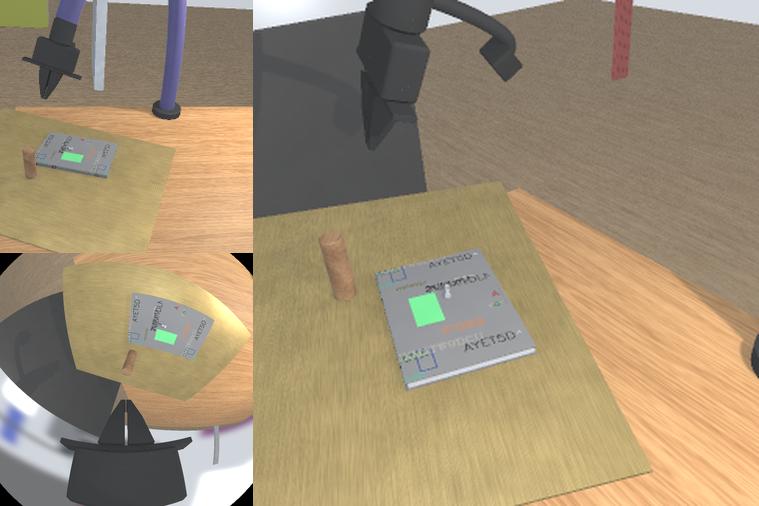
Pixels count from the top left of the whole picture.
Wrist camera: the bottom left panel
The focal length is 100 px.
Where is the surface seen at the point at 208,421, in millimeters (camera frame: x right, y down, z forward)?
(641, 323, 567)

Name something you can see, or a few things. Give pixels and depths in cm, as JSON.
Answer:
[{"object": "book", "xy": [177, 321], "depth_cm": 17.6}, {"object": "cylinder", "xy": [129, 362], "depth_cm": 24.5}, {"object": "bolt", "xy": [162, 325], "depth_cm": 19.1}]

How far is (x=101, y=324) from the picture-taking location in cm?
23.6

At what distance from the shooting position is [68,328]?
0.261 meters

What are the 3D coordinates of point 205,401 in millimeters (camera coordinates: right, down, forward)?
(392, 111, 391)

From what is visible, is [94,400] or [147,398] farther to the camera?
[94,400]

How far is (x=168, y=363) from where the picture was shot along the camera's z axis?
285mm

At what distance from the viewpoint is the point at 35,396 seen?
32.2 centimetres

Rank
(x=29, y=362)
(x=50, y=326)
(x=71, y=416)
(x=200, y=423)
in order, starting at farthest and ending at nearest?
(x=200, y=423) > (x=71, y=416) > (x=50, y=326) > (x=29, y=362)

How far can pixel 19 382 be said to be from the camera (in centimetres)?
24.5

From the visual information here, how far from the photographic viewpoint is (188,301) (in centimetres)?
13.9

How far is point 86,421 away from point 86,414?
0.172 feet

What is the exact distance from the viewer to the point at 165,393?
0.409 m

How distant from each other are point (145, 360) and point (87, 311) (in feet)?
0.713

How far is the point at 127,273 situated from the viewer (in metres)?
0.124

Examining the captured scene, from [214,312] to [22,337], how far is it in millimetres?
631

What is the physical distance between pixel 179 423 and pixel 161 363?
635mm
